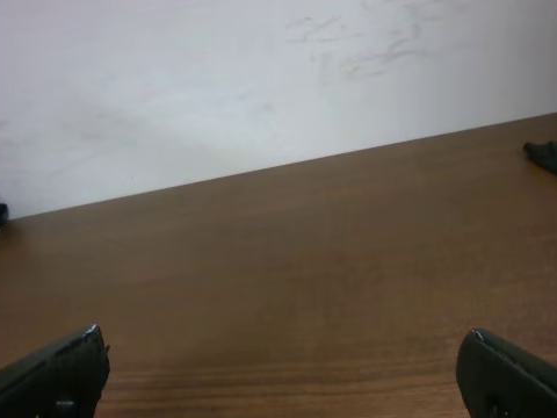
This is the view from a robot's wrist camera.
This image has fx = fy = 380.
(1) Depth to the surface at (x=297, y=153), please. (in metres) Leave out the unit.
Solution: 0.628
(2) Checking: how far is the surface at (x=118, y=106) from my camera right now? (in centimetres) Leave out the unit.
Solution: 60.6
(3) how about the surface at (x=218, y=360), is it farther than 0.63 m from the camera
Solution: no
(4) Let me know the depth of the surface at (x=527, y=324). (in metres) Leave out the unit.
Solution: 0.273
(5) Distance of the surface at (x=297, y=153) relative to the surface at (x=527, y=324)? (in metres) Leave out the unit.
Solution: 0.424
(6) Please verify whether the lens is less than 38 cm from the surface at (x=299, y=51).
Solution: no
